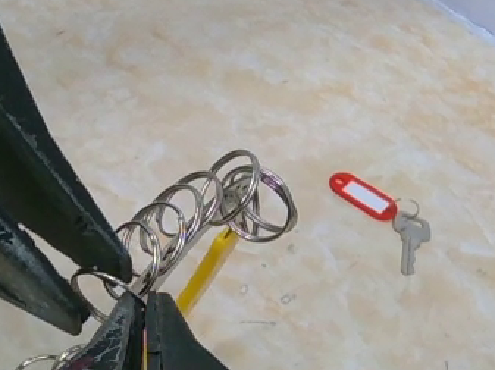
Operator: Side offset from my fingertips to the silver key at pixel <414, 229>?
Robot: right 16.7 cm
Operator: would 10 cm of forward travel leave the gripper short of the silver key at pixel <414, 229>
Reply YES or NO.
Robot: YES
